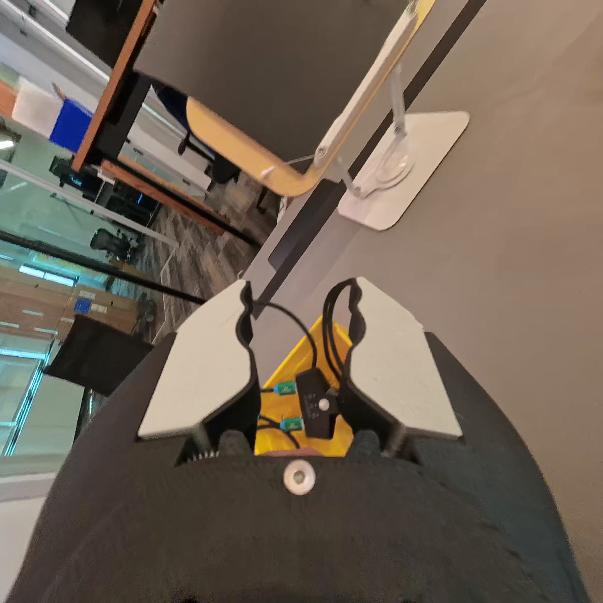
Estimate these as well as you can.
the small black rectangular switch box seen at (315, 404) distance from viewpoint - 352 mm
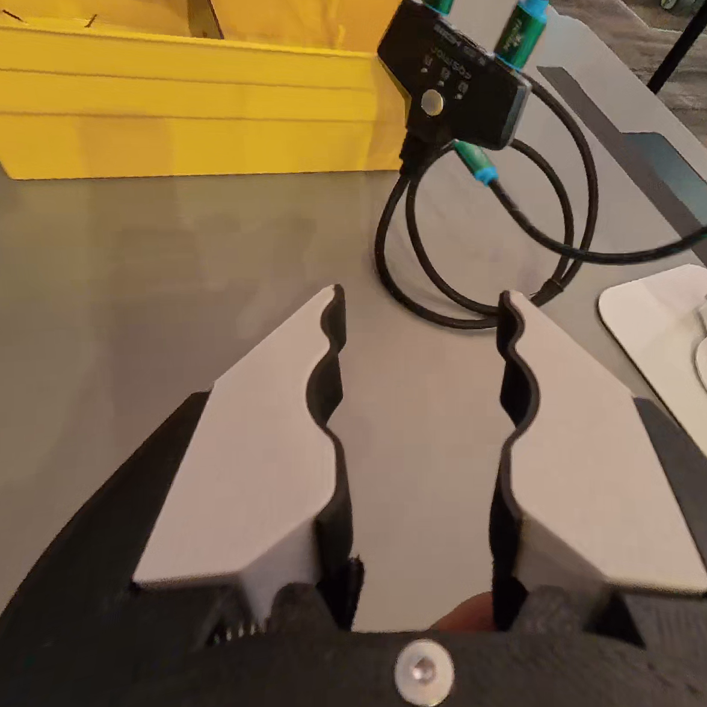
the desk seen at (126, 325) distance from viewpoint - 291 mm
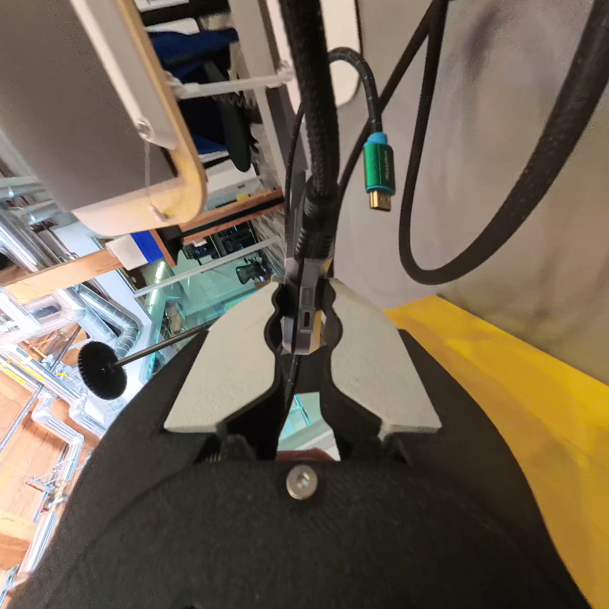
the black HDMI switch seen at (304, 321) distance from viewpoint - 121 mm
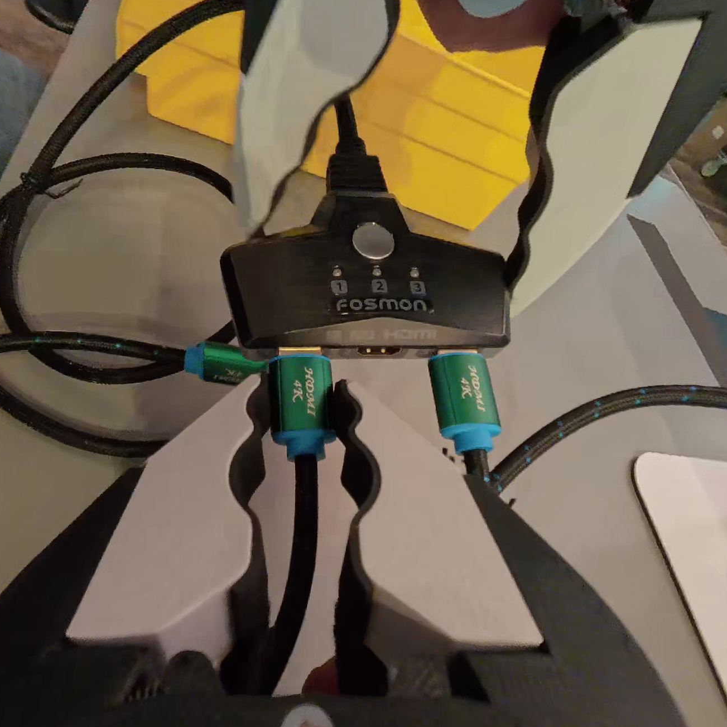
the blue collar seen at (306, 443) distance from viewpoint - 125 mm
